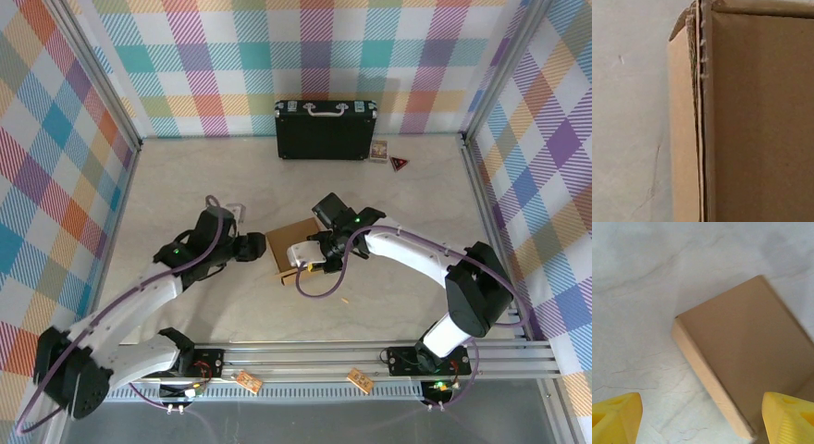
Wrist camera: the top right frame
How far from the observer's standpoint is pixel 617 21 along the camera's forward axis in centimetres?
18.8

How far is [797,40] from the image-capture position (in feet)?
0.430

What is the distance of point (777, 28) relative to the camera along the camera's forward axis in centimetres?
12.9

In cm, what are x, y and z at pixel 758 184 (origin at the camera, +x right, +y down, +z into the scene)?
(1.7, 2.2, 12.5)

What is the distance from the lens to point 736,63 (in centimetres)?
12.5

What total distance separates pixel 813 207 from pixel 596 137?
0.324 ft

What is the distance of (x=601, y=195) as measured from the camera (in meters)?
0.182

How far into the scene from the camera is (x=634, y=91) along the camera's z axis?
18.7 centimetres

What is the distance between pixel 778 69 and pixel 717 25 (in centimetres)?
2.3

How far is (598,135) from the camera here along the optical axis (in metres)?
0.183

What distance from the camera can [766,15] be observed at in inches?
5.04

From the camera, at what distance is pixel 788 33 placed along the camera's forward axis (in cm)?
13.0

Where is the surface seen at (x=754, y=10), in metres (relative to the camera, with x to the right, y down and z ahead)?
(0.015, -0.031, 0.127)

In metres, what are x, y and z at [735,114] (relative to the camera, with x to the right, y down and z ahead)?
(0.010, 0.001, 0.124)

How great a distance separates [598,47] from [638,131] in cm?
4.1
